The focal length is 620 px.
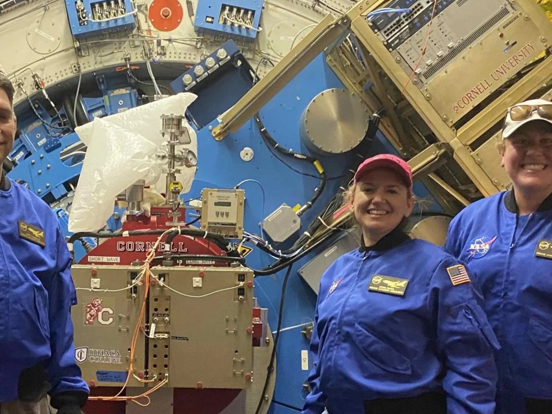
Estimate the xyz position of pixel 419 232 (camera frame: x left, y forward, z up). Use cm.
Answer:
(-88, 405, -18)

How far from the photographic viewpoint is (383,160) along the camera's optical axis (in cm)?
203

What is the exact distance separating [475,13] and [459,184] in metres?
1.00

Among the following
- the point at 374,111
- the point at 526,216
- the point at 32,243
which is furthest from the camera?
the point at 374,111

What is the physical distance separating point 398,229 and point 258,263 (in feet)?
7.47

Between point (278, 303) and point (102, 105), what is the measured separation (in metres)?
2.15

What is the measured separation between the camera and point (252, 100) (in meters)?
3.97

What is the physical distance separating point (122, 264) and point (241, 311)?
2.22 ft

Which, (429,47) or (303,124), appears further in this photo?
(303,124)

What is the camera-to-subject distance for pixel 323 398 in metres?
2.10

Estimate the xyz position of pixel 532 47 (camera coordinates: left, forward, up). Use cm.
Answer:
(-134, 366, 83)

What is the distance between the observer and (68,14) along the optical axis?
15.5ft

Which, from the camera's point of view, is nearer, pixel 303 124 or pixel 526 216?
pixel 526 216

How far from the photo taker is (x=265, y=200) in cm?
436

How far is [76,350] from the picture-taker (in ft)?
8.85

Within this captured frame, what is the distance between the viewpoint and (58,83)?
4727 millimetres

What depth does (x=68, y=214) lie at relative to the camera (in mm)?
3949

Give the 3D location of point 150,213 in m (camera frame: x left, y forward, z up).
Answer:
(0.72, 3.47, -0.04)

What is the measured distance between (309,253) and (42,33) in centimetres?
267

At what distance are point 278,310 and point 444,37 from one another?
191 centimetres

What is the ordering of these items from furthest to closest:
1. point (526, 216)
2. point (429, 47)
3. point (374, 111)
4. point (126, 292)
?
1. point (374, 111)
2. point (429, 47)
3. point (126, 292)
4. point (526, 216)

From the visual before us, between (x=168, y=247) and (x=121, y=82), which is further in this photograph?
(x=121, y=82)

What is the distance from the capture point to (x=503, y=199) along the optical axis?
238 centimetres
